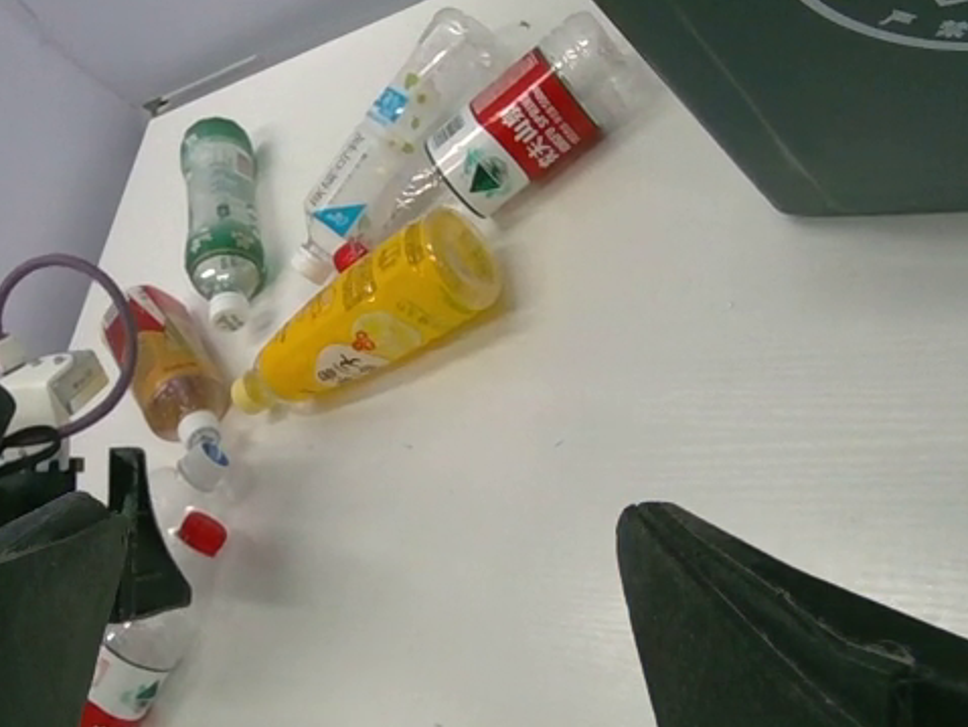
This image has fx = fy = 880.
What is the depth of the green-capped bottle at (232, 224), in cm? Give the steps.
Physical size: about 5.6 cm
Edges: (189, 226), (258, 223)
Size in the image = sqrt((258 - 189)^2 + (226 - 223)^2) = 69 px
Depth = focal length * physical size / size in the image = 880 * 5.6 / 69 = 71.4 cm
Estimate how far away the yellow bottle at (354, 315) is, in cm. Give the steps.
Physical size: about 6.3 cm
Edges: (333, 280), (384, 365)
Size in the image = sqrt((384 - 333)^2 + (365 - 280)^2) = 99 px
Depth = focal length * physical size / size in the image = 880 * 6.3 / 99 = 56.0 cm
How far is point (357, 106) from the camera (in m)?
0.74
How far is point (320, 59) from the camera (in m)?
0.81
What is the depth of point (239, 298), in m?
0.69
